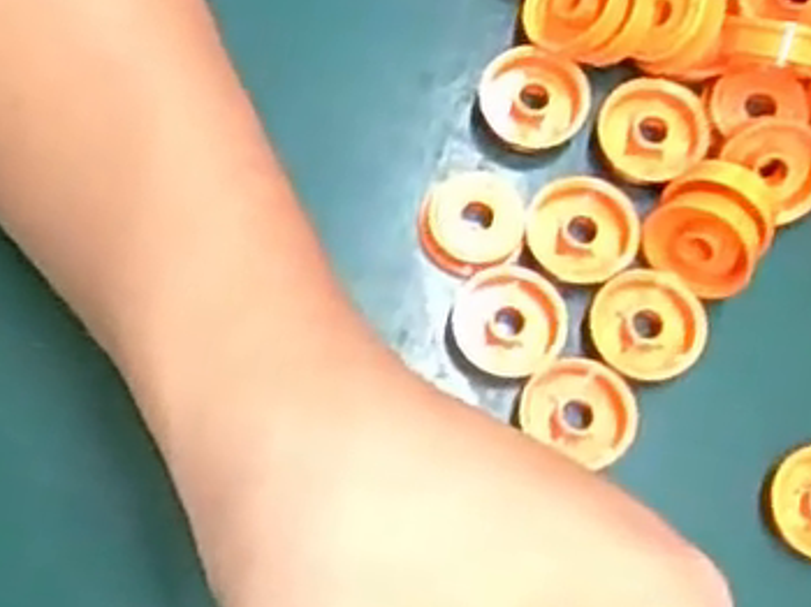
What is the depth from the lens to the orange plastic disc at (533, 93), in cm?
34.2
